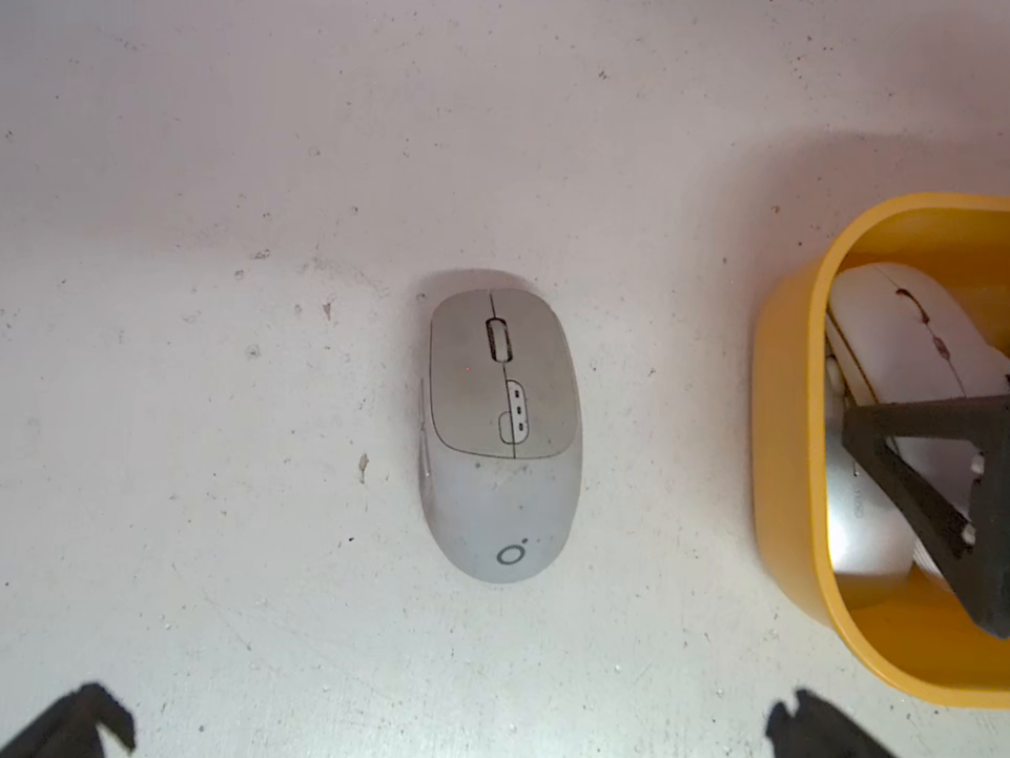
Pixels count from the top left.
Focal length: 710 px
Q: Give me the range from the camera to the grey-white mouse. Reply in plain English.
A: The image puts the grey-white mouse at a depth of 261 mm.
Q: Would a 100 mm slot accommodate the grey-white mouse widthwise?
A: Yes.
